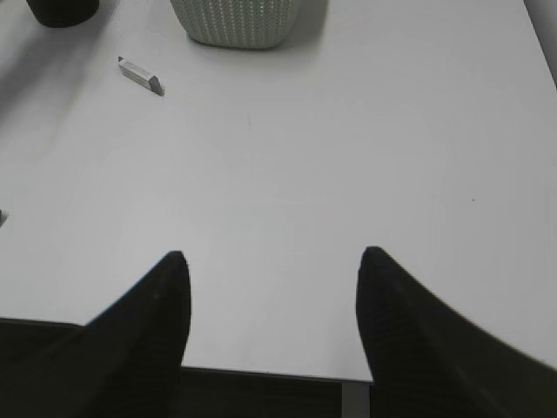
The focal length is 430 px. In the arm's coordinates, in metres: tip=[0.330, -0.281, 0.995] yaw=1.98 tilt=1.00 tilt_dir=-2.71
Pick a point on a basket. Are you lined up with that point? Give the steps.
Basket: pixel (232, 23)
Going straight down, the gripper lands at: (282, 396)
Gap right in the picture ≈ -0.043 m
Gap up in the picture ≈ 0.345 m
Picture right, in the arm's axes = (cos(yaw), sin(yaw)) = (cos(1.98), sin(1.98)) = (-0.398, 0.917)
Picture up, in the arm's axes = (-sin(yaw), cos(yaw)) = (-0.917, -0.398)
Move = gap right × picture right + gap up × picture up = -0.043 × (-0.398, 0.917) + 0.345 × (-0.917, -0.398) = (-0.299, -0.177) m
New position = tip + move = (0.330, -0.281) + (-0.299, -0.177) = (0.031, -0.458) m
Distance to move = √((-0.299)² + (-0.177)²) = 0.347 m
Lined up (within 0.02 m)? 0.347 ≥ 0.02, so no
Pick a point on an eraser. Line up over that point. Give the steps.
Eraser: pixel (130, 70)
Going straight down, the gripper lands at: (282, 396)
Gap right in the picture ≈ -0.150 m
Gap up in the picture ≈ 0.307 m
Picture right, in the arm's axes = (cos(yaw), sin(yaw)) = (cos(1.98), sin(1.98)) = (-0.398, 0.917)
Picture up, in the arm's axes = (-sin(yaw), cos(yaw)) = (-0.917, -0.398)
Move = gap right × picture right + gap up × picture up = -0.150 × (-0.398, 0.917) + 0.307 × (-0.917, -0.398) = (-0.222, -0.260) m
New position = tip + move = (0.330, -0.281) + (-0.222, -0.260) = (0.108, -0.541) m
Distance to move = √((-0.222)² + (-0.260)²) = 0.342 m
Already lined up (within 0.02 m)? 0.342 ≥ 0.02, so no
